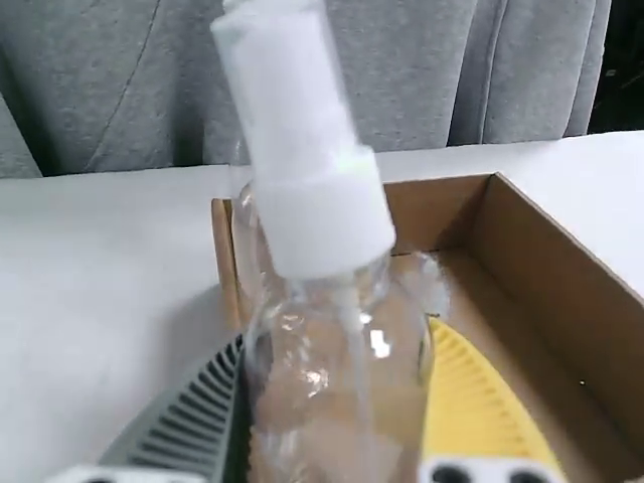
How far is it from the point at 71,124 over to the point at 507,364? Give it in cm.
about 29.6 cm

How far is it from the point at 421,149 over to the point at 462,55? Give it in cm.
about 8.2 cm

How far is it from the point at 146,32 over to the point at 67,320? Give it in cm.
about 16.8 cm

From where this photo was taken, how far away is the point at 507,364? Give it in cm.
about 21.9 cm

For my depth test, please say which of the point at 462,55 and the point at 146,32 is the farther object.
the point at 462,55

Between the point at 67,320 and the point at 71,124, which is at greater depth?
the point at 71,124

Compute the depth of the point at 421,149 in camera coordinates. Give it in cm.
about 38.0 cm

